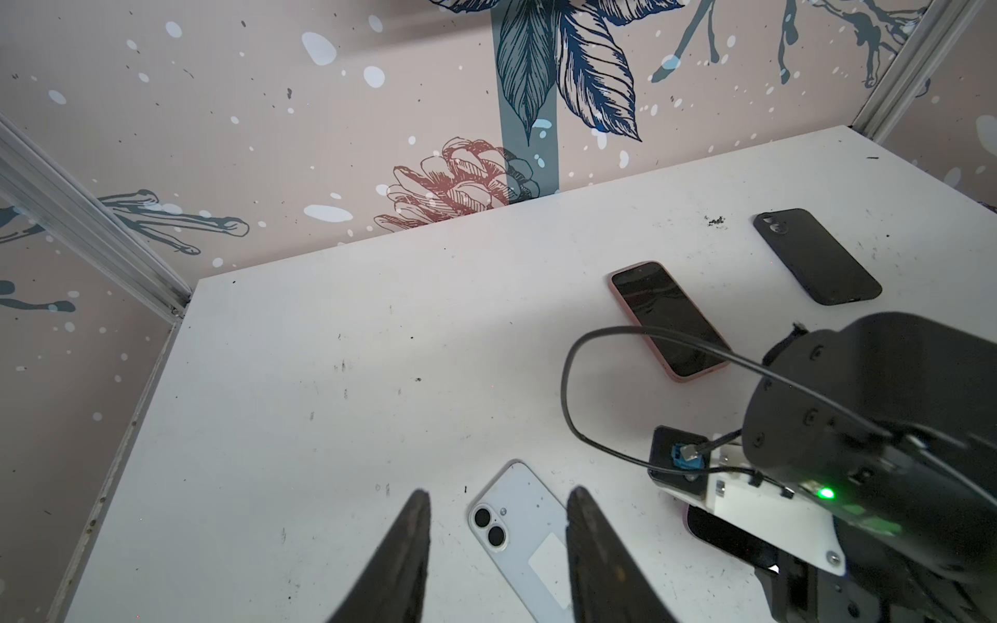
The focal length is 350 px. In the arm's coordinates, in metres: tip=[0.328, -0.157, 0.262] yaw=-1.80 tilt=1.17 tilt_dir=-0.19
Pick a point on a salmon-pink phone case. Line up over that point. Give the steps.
Salmon-pink phone case: pixel (680, 379)
Going straight down, the gripper lands at: (520, 583)
Offset right in the image ~ 0.176 m
Offset up in the image ~ 0.157 m
Image right, in the arm's axes = (cos(yaw), sin(yaw)) = (cos(-1.80), sin(-1.80)) = (-0.227, -0.974)
Image up, in the arm's axes = (-sin(yaw), cos(yaw)) = (0.974, -0.227)
Move = offset right * image right + offset up * image up = 0.176 * (-0.227, -0.974) + 0.157 * (0.974, -0.227) = (0.113, -0.207) m
New position = tip + move = (0.328, -0.157) + (0.113, -0.207) = (0.441, -0.364) m
Length of the move = sqrt(0.113**2 + (-0.207)**2) = 0.236 m
Already lined up (within 0.02 m)? 0.236 >= 0.02, so no
